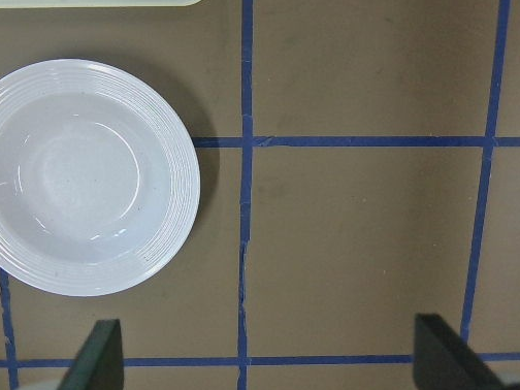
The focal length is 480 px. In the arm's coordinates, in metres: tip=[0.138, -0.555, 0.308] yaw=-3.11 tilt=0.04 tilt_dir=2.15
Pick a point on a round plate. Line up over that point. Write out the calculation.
Round plate: at (76, 169)
Where the gripper would land: (234, 166)
Offset right in the picture ≈ -0.152 m
Offset up in the picture ≈ 0.003 m
Picture right, in the arm's axes = (cos(yaw), sin(yaw)) = (cos(-3.11), sin(-3.11)) = (-1.000, -0.032)
Picture up, in the arm's axes = (-sin(yaw), cos(yaw)) = (0.032, -1.000)
Move = offset right * picture right + offset up * picture up = -0.152 * (-1.000, -0.032) + 0.003 * (0.032, -1.000) = (0.152, 0.002) m
Target = tip + move = (0.138, -0.555) + (0.152, 0.002) = (0.290, -0.553) m
Distance to move = sqrt(0.152^2 + 0.002^2) = 0.152 m
Already lined up (within 0.02 m)? 0.152 >= 0.02, so no
